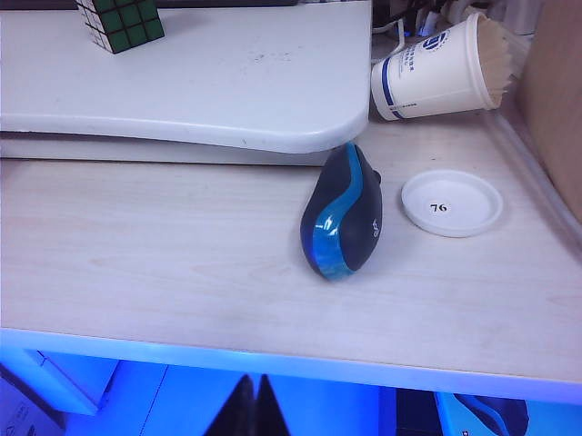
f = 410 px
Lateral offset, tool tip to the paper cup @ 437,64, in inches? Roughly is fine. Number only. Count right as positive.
4
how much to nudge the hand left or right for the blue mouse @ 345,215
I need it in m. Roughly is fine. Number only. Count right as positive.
0.03
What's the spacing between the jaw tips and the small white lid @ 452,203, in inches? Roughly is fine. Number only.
10
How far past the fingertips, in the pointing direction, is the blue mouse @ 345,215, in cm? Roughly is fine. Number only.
14
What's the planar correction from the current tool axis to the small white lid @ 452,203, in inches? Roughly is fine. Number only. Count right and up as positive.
5, -3
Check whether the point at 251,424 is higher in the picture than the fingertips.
no
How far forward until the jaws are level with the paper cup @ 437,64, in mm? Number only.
280
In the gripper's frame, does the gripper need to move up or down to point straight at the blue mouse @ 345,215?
down
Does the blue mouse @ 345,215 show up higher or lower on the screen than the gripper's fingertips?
higher
